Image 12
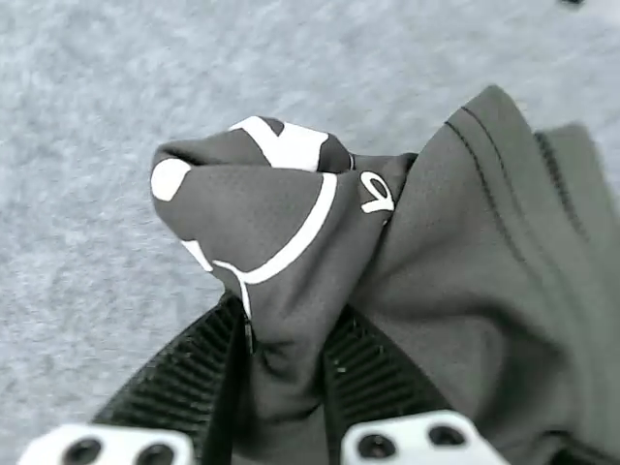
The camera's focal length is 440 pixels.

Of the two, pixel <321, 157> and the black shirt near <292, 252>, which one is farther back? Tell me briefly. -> pixel <321, 157>
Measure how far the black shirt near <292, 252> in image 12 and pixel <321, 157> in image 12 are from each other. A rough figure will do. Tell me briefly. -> 4 cm
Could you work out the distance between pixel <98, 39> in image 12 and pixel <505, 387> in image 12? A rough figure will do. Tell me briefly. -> About 27 cm, straight-line.
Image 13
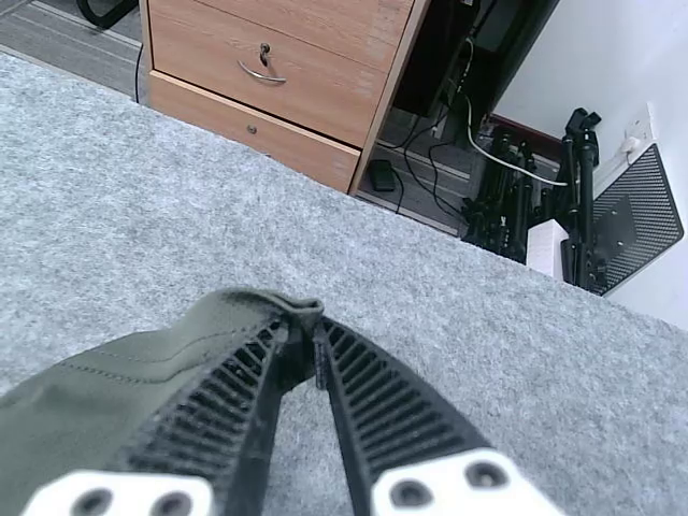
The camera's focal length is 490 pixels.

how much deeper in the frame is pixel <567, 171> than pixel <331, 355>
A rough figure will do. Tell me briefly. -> Approximately 106 cm.
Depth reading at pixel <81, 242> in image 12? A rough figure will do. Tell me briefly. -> It's roughly 24 cm from the lens.
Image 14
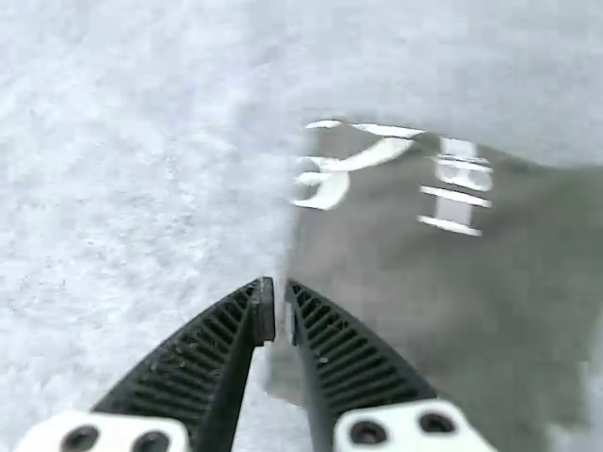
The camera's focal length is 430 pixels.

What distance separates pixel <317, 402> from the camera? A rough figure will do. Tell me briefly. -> It's roughly 8 cm from the lens.
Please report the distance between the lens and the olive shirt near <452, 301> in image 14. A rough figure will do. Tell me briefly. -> 19 cm.
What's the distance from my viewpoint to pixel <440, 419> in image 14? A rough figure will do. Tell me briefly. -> It's 8 cm away.
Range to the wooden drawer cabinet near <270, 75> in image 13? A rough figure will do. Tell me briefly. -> 88 cm or so.
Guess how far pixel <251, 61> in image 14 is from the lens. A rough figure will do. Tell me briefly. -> Around 22 cm.
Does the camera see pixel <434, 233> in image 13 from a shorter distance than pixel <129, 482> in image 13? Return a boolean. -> False
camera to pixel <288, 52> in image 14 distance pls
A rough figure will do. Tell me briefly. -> Pixel <288, 52> in image 14 sits about 22 cm away.
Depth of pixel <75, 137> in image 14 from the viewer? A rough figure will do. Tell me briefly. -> The camera is 23 cm from pixel <75, 137> in image 14.
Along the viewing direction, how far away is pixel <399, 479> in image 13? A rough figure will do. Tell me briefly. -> About 8 cm from the camera.
